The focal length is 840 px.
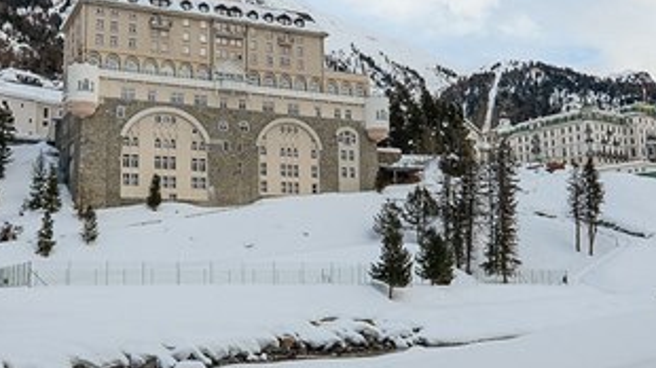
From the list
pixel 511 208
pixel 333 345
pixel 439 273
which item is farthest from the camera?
pixel 511 208

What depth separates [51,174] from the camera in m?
75.6

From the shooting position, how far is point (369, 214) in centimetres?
7656

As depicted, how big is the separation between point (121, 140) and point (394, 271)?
4061cm

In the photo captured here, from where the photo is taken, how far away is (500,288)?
5157 cm

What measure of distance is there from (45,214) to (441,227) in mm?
32781

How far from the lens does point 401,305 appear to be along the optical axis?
151 ft

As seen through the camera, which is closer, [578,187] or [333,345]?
[333,345]

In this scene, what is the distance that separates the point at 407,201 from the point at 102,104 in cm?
3023

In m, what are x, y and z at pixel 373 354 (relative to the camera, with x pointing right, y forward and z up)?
(1.98, 36.49, -7.26)

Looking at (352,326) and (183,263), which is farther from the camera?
(183,263)

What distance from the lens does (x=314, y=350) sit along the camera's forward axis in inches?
1464

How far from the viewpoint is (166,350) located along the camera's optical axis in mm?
32771

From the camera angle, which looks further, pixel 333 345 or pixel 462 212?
pixel 462 212

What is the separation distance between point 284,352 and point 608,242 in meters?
47.6

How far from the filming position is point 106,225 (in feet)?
233

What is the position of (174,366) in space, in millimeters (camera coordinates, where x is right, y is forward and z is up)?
(-5566, 31274, -6631)

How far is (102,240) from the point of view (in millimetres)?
65747

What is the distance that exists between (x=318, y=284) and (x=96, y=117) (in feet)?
128

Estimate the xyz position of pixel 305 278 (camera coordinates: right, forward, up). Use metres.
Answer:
(-1.34, 52.65, -5.80)

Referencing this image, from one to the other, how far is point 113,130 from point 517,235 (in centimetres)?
3861

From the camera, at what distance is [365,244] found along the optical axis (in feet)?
221

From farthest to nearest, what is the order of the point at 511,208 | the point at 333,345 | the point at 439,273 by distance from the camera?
the point at 511,208 > the point at 439,273 > the point at 333,345
